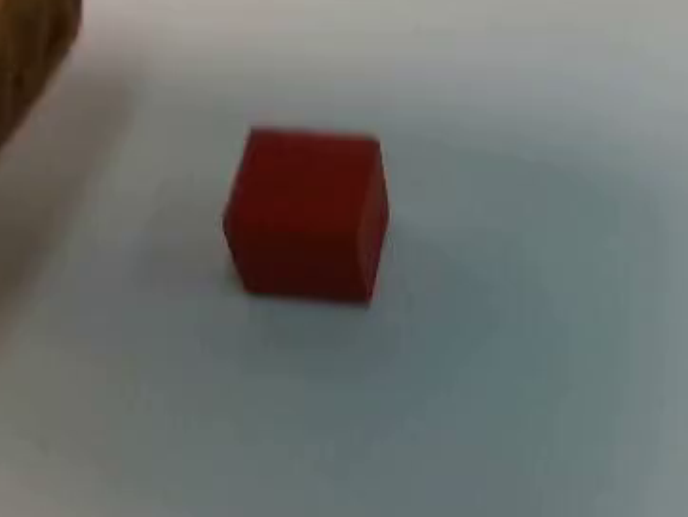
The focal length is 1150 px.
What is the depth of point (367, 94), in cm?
50.5
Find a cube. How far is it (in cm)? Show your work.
Location: (306, 219)
Edge pixels: (299, 295), (314, 133)
Apparent span = √((314 − 299)² + (295 − 133)²) = 163 px
Actual span ≈ 6.1 cm
Depth = focal length × actual span ÷ apparent span = 1150 × 6.1 ÷ 163 = 43.0 cm
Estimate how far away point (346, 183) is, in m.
0.417
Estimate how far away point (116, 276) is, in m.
0.456
